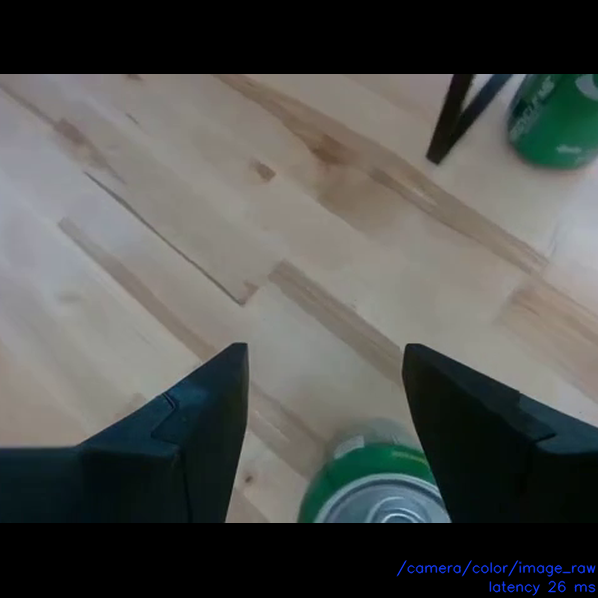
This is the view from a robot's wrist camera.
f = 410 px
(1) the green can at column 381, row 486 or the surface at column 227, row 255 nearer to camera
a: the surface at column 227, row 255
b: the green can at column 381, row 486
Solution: b
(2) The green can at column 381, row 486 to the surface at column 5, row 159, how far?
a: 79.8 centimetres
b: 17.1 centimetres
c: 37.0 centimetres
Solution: c
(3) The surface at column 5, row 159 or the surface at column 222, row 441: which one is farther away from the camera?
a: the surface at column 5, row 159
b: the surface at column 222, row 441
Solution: a
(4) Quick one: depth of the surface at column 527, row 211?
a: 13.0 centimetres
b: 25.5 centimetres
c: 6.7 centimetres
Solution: b
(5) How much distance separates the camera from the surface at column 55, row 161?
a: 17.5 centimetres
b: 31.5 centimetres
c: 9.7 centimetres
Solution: b
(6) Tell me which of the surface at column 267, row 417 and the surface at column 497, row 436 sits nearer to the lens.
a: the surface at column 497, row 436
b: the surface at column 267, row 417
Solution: a
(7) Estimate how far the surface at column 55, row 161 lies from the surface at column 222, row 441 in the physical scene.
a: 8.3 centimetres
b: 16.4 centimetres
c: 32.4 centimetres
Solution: c
